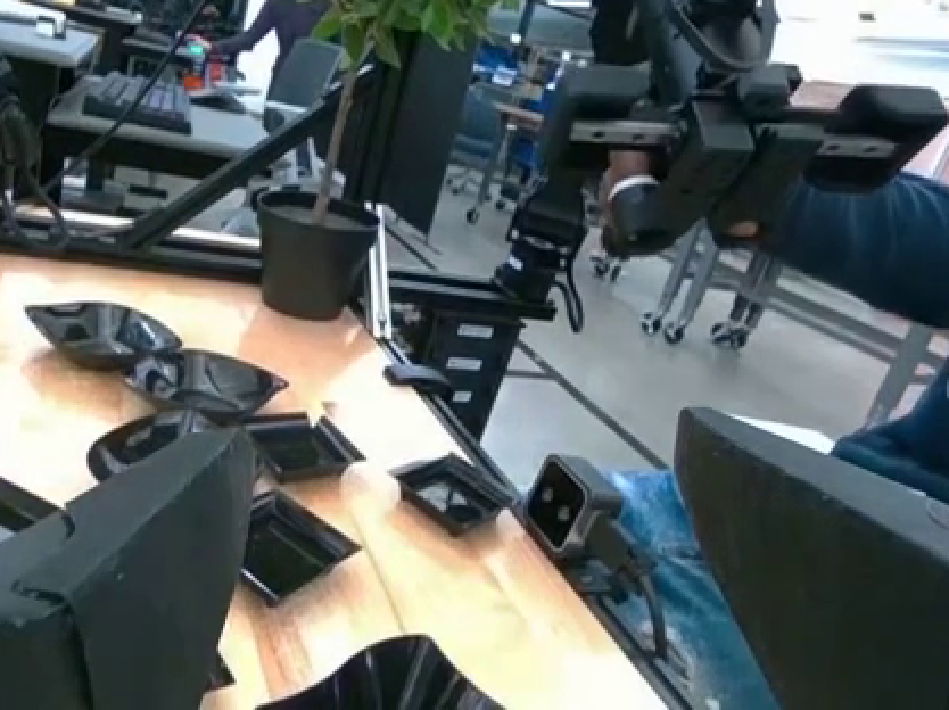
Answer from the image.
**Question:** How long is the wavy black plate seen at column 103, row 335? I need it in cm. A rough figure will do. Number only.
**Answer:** 9

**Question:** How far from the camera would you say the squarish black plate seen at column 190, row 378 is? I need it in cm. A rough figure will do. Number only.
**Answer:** 48

